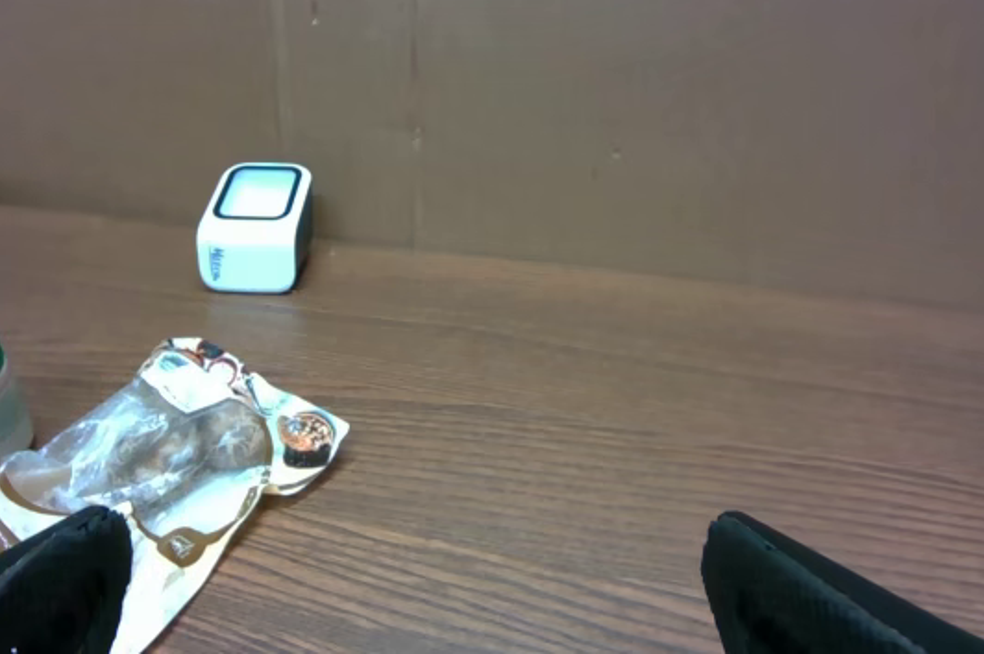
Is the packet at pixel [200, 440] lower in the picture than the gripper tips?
No.
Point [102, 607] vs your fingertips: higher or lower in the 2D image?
In the 2D image, point [102, 607] appears lower than the fingertips.
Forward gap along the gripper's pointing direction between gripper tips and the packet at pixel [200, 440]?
It's 19.8 centimetres.
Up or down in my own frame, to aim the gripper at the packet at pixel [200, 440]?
It's down.
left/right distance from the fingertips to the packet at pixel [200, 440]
I'd say 12.1 centimetres to the left.
